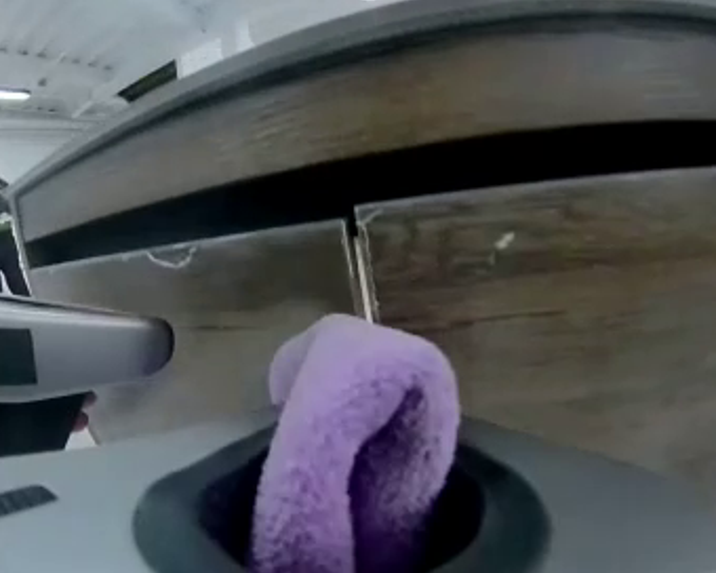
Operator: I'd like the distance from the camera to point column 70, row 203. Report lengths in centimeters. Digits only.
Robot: 20.5
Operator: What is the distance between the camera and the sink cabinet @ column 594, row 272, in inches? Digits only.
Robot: 5.4
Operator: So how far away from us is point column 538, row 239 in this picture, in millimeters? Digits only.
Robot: 140
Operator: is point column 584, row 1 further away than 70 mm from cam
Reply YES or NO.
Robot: YES.
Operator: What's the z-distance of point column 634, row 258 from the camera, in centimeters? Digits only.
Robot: 13.0
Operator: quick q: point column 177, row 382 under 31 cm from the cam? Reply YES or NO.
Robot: YES.
